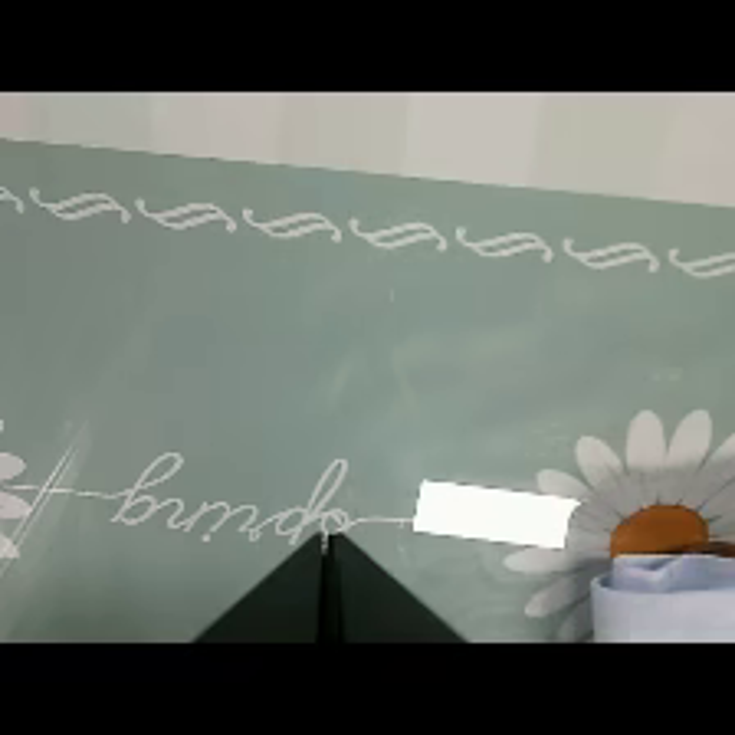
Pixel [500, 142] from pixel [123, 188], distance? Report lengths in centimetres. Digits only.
13.2
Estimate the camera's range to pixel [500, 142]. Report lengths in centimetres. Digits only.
25.6
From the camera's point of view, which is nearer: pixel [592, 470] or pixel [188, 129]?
pixel [188, 129]
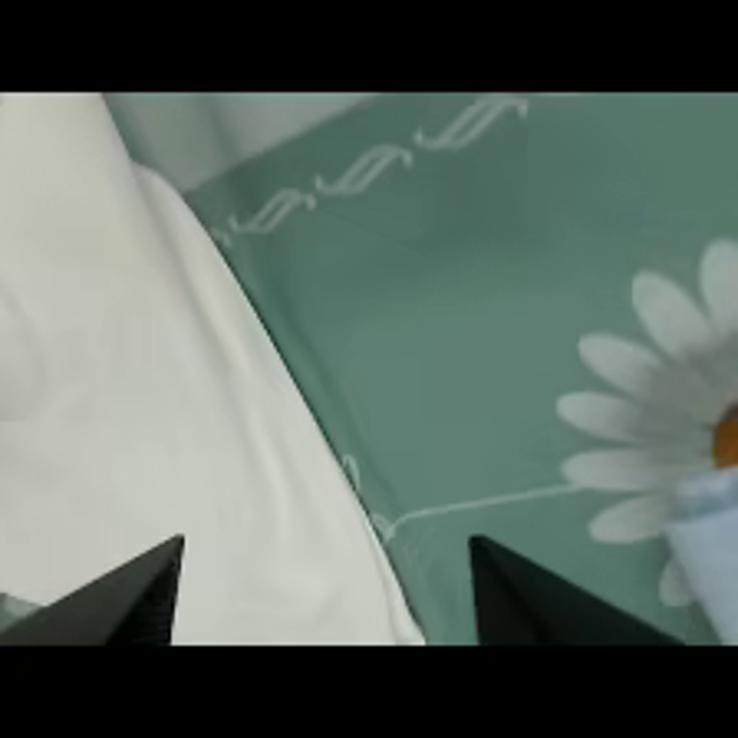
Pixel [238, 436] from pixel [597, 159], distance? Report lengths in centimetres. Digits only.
16.6
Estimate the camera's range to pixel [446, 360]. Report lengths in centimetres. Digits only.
25.3
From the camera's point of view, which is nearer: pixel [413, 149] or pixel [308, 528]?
pixel [413, 149]
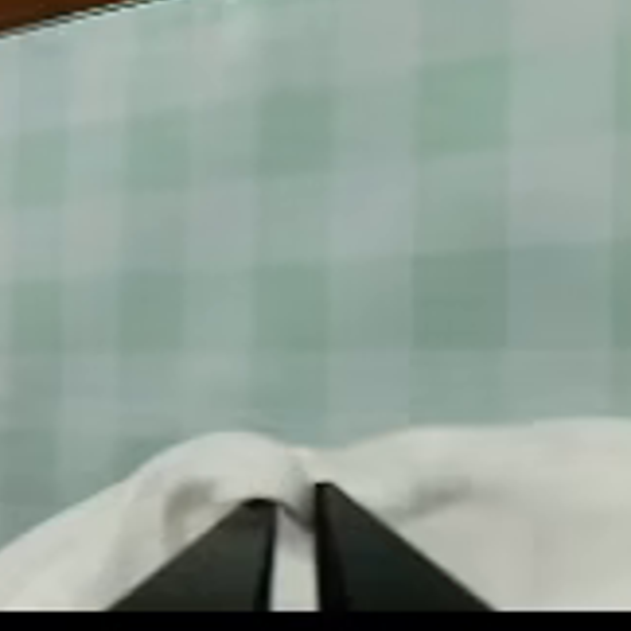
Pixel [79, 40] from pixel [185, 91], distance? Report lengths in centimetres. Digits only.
8.4
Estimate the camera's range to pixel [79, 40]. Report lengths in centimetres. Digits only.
49.0
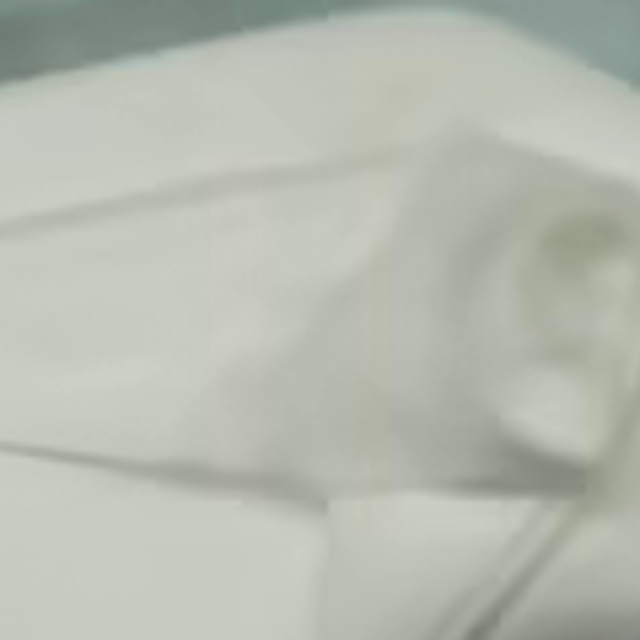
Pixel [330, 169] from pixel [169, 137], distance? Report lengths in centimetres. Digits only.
3.5
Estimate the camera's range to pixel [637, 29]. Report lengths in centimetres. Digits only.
16.4
